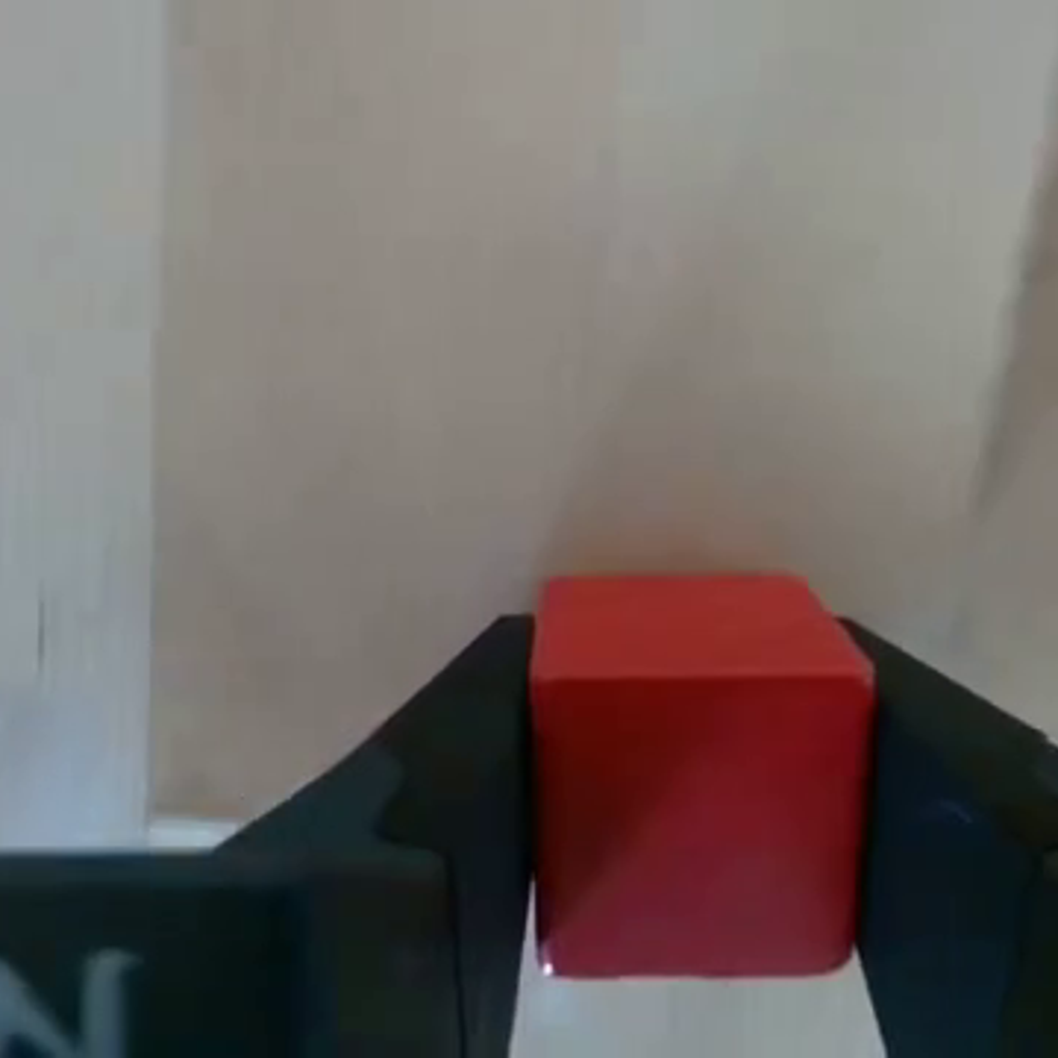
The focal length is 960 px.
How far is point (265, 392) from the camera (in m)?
0.107
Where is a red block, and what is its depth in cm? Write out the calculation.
Location: (700, 677)
Edges: (536, 777), (865, 777)
Span in the image = 865 - 536 = 329 px
Real span ≈ 2.9 cm
Depth = focal length × real span / span in the image = 960 × 2.9 / 329 = 8.5 cm
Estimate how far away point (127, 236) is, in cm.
10.3
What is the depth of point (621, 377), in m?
0.108
